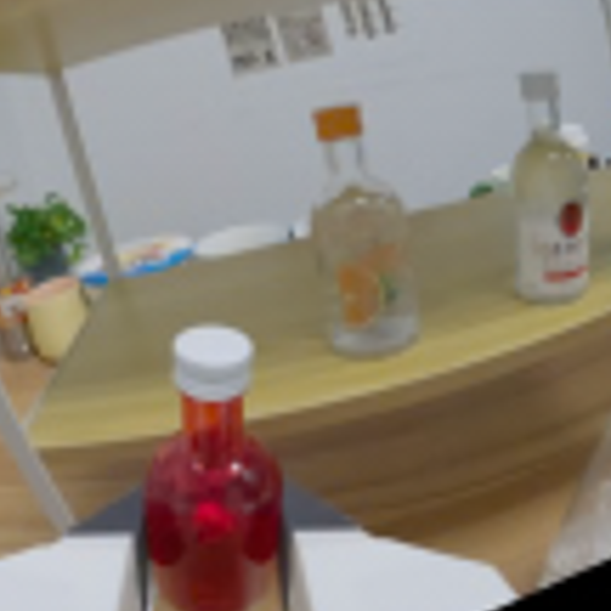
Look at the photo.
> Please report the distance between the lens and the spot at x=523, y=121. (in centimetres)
199.3 cm
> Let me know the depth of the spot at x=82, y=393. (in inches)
8.1 in
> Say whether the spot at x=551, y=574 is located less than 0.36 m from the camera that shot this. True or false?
True
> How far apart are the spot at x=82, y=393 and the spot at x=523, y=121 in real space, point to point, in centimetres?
227.2 cm
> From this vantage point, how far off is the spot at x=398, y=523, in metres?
0.301 m
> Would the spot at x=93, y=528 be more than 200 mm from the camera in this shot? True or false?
False
